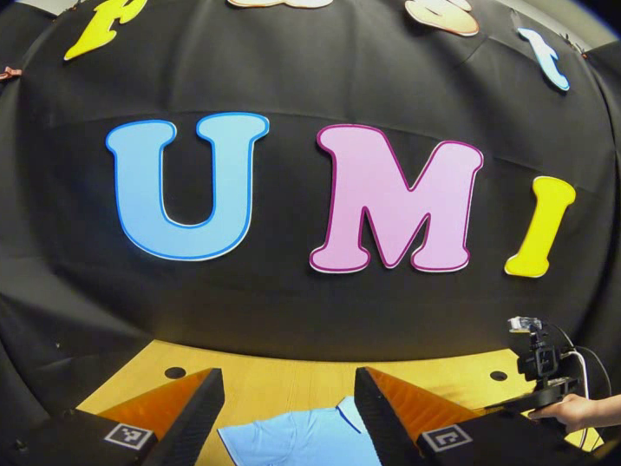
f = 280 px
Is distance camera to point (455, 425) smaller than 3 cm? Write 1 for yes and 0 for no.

0

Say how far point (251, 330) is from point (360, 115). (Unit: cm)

approx 55 cm

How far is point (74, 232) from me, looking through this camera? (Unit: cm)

48 cm.

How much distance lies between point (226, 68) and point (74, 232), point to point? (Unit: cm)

I'd say 53 cm.

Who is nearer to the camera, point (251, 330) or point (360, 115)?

Point (360, 115) is closest.

